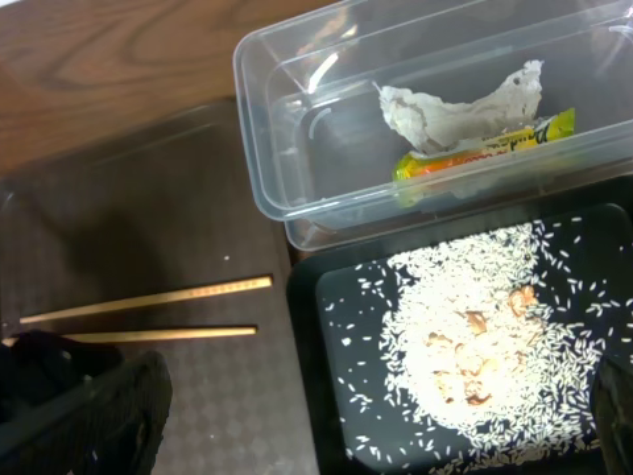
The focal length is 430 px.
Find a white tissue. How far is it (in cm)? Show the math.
Position in the image: (433, 123)
Endpoints: (387, 123), (541, 97)
Apparent size = √((541 − 387)² + (123 − 97)²) = 156 px
Physical size ≈ 11.8 cm
Distance = focal length × physical size / apparent size = 430 × 11.8 / 156 = 32.5 cm
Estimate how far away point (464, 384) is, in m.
0.318
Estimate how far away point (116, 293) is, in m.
0.376
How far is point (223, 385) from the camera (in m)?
0.347
